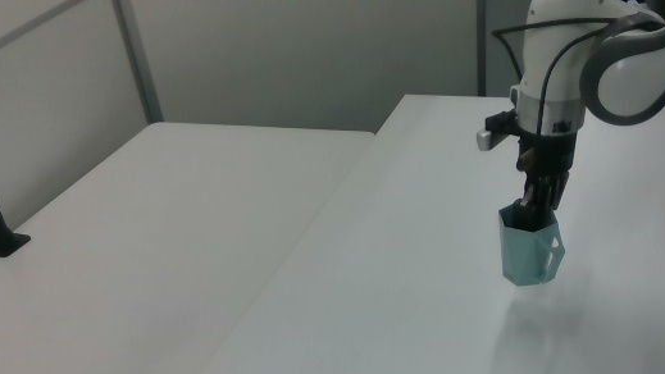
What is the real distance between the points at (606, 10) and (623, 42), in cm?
9.0
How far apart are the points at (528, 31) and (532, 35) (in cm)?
1.0
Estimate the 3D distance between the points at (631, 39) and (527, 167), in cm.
23.4
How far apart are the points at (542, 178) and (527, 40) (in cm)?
18.8
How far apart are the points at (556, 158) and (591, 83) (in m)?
0.16
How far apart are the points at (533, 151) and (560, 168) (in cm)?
4.4
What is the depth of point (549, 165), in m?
1.05
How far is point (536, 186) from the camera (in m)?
1.07
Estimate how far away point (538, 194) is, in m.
1.08
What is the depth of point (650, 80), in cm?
85.8
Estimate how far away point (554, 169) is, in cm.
105.1
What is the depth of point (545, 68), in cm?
96.7
